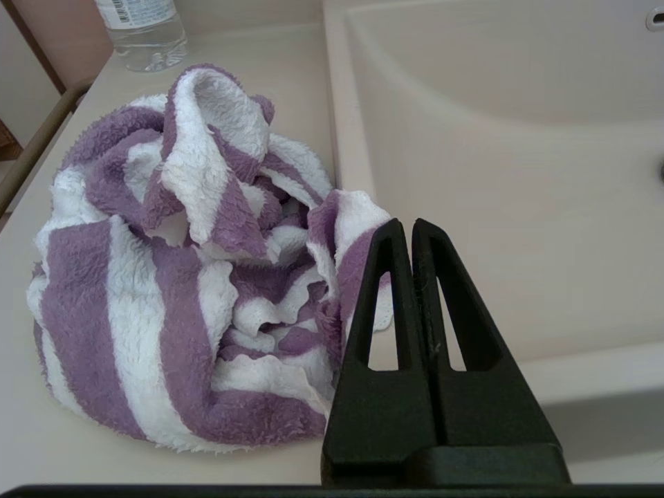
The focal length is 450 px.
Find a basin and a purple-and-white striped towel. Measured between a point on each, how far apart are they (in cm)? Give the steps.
Basin: at (547, 228), depth ~ 32.5 cm
Purple-and-white striped towel: at (187, 290), depth ~ 19.0 cm
Difference in the image plane ~ 20.9 cm
Depth difference = 32.5 - 19.0 = 13.5 cm
Distance = sqrt(difference in the image plane**2 + depth difference**2) = sqrt(20.9**2 + 13.5**2) = 24.9 cm
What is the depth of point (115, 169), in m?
0.223
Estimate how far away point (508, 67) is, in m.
0.385
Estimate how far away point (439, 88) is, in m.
0.393
